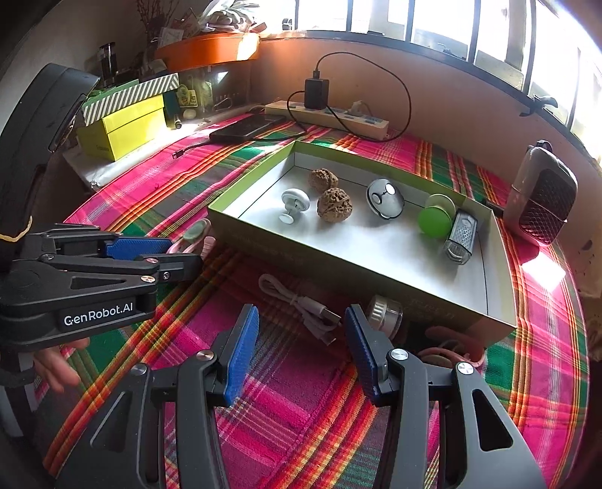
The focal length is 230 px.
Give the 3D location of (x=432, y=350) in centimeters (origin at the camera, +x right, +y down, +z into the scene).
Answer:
(8.0, 5.9, 11.3)

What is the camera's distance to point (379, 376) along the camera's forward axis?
6.9 cm

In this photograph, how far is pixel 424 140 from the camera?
41.0 cm

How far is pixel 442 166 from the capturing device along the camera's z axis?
331 millimetres

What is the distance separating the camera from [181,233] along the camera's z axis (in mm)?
190

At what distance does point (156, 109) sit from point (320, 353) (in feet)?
1.709

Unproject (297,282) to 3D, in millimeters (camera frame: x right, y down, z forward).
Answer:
(-1, 21, 161)

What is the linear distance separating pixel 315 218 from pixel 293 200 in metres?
0.026

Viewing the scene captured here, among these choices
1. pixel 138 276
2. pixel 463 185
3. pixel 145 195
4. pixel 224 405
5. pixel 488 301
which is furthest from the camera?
pixel 463 185

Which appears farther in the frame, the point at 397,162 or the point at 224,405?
the point at 397,162

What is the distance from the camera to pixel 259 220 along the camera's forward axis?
20.0 centimetres

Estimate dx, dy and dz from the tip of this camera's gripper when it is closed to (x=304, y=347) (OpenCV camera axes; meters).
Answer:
(0.002, 0.020, 0.002)

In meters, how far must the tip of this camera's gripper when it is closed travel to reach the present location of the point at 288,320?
0.017

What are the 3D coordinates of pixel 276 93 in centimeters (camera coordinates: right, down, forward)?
(-6.2, -42.6, 51.3)

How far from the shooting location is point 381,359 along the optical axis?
0.074m

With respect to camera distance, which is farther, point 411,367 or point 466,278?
point 466,278

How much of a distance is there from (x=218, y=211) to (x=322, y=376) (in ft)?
0.417

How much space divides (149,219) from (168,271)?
12.5 cm

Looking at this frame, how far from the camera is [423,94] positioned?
1.152 feet

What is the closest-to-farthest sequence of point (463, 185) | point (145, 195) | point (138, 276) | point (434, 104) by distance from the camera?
1. point (138, 276)
2. point (145, 195)
3. point (463, 185)
4. point (434, 104)

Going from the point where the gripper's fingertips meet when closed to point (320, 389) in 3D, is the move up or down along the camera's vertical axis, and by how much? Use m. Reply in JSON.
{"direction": "down", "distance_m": 0.041}

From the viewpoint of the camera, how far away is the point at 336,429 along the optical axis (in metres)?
0.098

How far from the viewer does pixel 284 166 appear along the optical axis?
0.796 feet

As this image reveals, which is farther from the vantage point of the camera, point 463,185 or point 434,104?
point 434,104

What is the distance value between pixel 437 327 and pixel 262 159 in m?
0.262

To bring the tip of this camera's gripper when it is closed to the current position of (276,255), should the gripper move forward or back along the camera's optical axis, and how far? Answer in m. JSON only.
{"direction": "forward", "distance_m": 0.027}

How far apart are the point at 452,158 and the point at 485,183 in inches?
3.53
